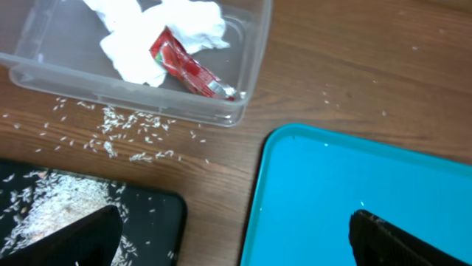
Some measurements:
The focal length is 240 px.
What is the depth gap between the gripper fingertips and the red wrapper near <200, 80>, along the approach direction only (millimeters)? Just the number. 246
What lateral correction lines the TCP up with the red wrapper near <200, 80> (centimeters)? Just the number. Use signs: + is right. -5
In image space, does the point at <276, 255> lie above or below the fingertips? below
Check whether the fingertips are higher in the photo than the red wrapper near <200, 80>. no
